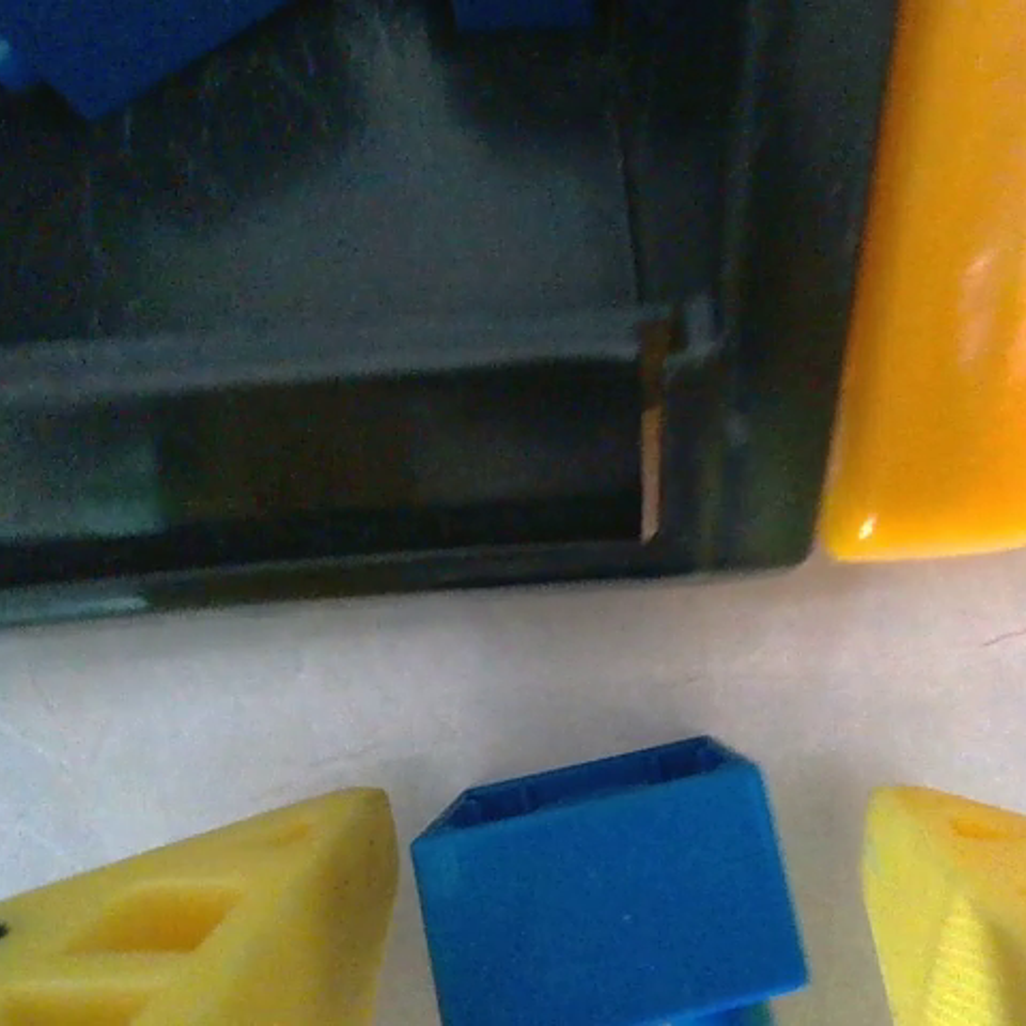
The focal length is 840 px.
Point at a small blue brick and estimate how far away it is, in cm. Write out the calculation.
Pixel: (612, 892)
Endpoints: (428, 941), (783, 870)
Apparent span = √((783 − 428)² + (941 − 870)²) = 362 px
Physical span ≈ 3.1 cm
Depth = focal length × physical span / apparent span = 840 × 3.1 / 362 = 7.2 cm
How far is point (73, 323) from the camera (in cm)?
10.8
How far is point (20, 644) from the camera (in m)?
0.104
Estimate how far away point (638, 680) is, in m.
0.105
